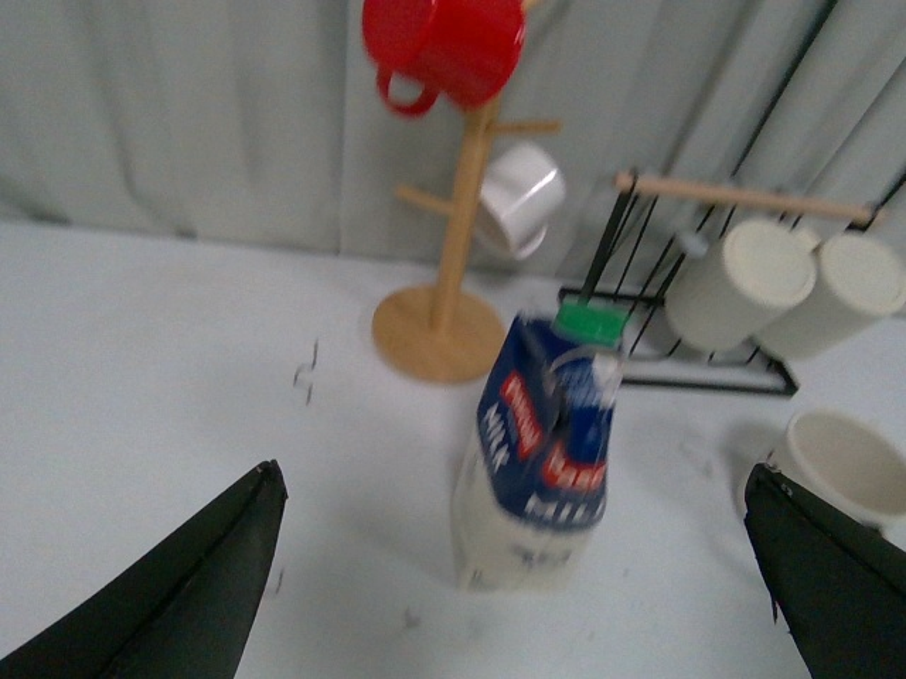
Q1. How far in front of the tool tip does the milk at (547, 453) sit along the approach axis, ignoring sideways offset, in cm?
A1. 12.1 centimeters or so.

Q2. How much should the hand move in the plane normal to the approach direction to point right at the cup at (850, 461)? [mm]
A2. It's 295 millimeters right and 220 millimeters down.

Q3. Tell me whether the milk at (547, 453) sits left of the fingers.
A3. No

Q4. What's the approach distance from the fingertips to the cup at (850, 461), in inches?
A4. 9.8 inches along the approach axis.

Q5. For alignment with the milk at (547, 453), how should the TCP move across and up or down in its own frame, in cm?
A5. Shift 3.4 centimeters right and 10.0 centimeters down.

